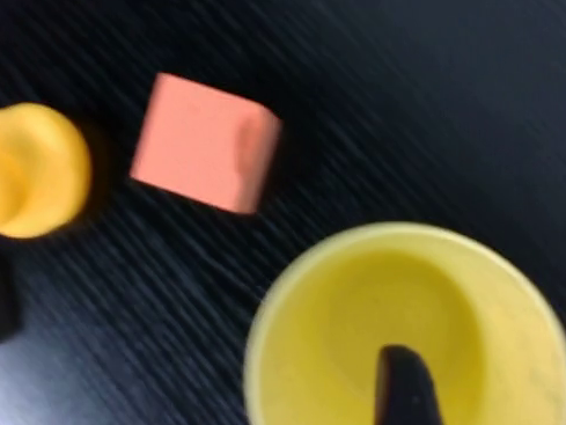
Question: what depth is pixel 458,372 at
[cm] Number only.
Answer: 23.9

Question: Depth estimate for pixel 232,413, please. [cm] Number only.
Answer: 25.8

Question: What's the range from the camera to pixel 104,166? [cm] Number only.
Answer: 26.3

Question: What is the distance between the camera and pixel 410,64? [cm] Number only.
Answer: 25.0

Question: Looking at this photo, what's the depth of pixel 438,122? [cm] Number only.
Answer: 24.8

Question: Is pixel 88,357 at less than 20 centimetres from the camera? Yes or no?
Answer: no

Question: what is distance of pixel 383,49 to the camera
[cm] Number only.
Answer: 25.1

